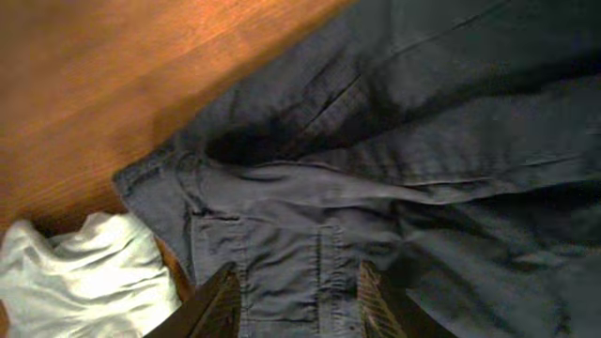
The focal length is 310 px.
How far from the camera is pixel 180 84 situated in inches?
10.05

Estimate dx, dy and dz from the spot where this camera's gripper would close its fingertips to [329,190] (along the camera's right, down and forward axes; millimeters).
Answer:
(17, -21, 87)

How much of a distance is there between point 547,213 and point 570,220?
0.034ft

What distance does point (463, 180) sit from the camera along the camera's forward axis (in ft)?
0.562

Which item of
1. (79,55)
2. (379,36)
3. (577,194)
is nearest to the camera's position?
(577,194)

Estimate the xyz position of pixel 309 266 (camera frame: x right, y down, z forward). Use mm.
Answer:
(5, 69, 218)

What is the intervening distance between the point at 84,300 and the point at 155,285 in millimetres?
85

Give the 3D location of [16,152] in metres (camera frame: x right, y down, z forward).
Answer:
(-0.298, -0.017, 0.315)

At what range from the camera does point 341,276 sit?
0.214 m

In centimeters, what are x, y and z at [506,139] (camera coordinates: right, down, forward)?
(11.4, -1.7, 16.9)

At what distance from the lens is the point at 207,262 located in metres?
0.231

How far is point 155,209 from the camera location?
0.226 metres

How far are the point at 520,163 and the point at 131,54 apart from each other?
300mm

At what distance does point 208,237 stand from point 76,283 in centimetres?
14.6

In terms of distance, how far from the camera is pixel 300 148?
230 mm

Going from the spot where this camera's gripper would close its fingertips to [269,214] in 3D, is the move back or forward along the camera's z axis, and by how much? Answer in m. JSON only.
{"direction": "forward", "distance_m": 0.114}

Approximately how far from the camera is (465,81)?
20.2cm

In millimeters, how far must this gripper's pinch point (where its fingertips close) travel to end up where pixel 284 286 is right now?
138

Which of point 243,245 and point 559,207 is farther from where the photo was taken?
point 243,245

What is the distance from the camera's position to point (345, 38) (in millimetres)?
217

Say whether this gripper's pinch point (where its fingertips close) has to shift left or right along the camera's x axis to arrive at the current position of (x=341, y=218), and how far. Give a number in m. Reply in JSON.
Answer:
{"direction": "right", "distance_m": 0.028}

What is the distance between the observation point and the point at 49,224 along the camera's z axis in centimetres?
32.2

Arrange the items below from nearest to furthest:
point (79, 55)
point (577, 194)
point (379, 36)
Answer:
point (577, 194) → point (379, 36) → point (79, 55)

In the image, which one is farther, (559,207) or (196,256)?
(196,256)

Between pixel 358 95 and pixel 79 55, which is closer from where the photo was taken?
pixel 358 95

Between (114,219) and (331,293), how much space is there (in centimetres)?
18.7

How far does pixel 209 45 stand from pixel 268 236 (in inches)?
6.17
